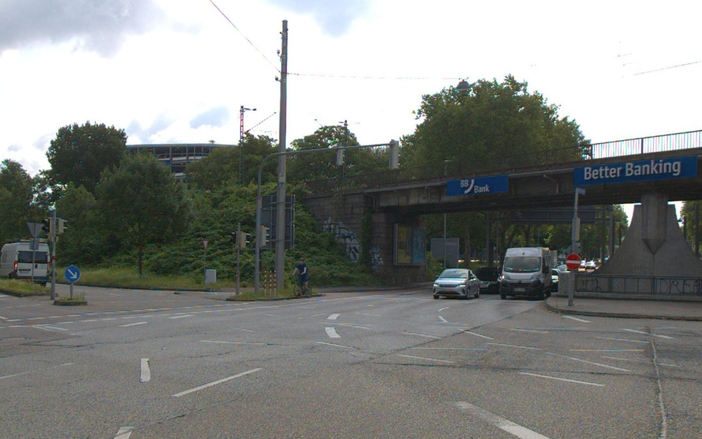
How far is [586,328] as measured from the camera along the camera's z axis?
25.3 metres

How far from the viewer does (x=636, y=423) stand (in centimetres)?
841

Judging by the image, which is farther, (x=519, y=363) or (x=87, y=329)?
(x=87, y=329)

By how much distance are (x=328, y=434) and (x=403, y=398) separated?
2371 millimetres

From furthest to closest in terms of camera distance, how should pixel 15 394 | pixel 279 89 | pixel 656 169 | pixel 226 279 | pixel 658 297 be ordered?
1. pixel 226 279
2. pixel 279 89
3. pixel 656 169
4. pixel 658 297
5. pixel 15 394

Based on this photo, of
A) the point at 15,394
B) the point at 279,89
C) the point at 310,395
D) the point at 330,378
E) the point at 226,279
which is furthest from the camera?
the point at 226,279

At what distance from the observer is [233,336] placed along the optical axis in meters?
22.1

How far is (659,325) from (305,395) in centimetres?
1964

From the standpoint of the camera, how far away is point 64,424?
872 cm

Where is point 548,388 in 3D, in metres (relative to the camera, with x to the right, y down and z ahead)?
(2.72, 2.22, 11.27)

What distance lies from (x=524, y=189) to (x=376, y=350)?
1222 inches

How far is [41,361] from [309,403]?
28.2 ft

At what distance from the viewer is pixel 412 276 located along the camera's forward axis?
63.5 meters

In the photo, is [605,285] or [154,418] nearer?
[154,418]

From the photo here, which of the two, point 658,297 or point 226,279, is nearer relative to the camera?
point 658,297

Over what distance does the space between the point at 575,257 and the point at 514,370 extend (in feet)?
61.5

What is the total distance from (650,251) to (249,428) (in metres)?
35.2

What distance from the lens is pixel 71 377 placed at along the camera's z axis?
43.6ft

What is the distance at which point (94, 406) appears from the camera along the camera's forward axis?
9.98 m

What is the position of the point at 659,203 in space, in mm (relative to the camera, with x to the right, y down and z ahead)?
(17242, -845, 46393)

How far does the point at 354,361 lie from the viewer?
1547cm

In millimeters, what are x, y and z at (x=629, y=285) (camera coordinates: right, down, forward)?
(12321, 2802, 36624)

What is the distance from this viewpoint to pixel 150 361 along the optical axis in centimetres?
1580
